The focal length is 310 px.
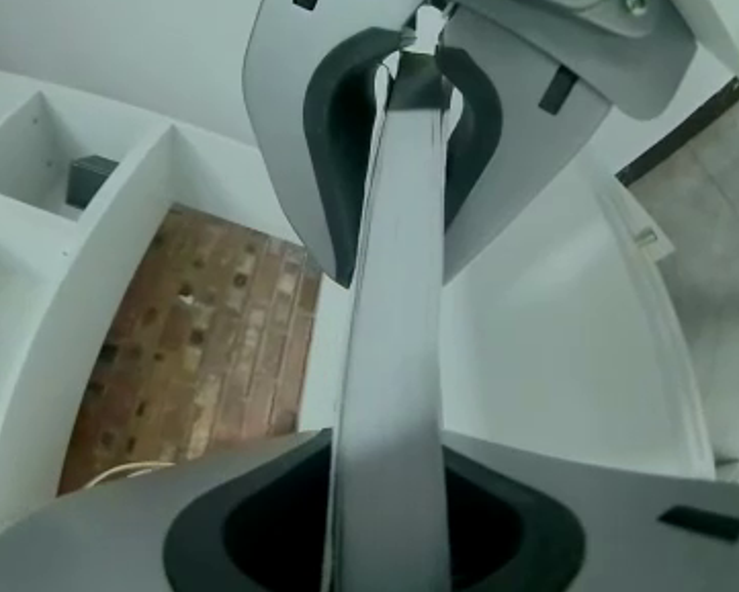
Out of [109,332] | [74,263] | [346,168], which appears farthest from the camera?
[109,332]

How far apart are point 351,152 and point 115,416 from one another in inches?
27.08

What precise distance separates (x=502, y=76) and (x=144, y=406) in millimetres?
721

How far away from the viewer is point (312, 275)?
0.844 m

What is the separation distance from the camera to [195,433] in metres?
0.553

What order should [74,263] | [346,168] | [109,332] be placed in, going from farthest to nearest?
1. [109,332]
2. [74,263]
3. [346,168]

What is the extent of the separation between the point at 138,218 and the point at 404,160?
0.599 metres

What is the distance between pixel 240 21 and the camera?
554 millimetres

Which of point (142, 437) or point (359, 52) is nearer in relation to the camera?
point (359, 52)

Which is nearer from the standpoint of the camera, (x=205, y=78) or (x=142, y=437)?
(x=142, y=437)

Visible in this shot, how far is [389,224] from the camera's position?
10.0cm

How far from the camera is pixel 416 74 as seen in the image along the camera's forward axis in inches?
4.38

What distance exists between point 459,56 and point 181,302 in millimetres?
737

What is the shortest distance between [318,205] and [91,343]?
595mm

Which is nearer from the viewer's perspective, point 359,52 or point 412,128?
point 359,52

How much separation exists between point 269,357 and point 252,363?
41mm

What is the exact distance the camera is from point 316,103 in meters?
0.075

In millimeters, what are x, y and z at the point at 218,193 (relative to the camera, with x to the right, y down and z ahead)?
(-344, -230, 636)

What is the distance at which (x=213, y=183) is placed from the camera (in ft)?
1.997

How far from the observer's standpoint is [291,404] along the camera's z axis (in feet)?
2.221

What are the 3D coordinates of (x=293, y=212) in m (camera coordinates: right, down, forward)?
(-0.025, -0.028, 0.098)

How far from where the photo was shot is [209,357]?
0.629 metres

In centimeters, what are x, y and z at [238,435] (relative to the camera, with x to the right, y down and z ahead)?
(-27.2, 29.6, 59.5)
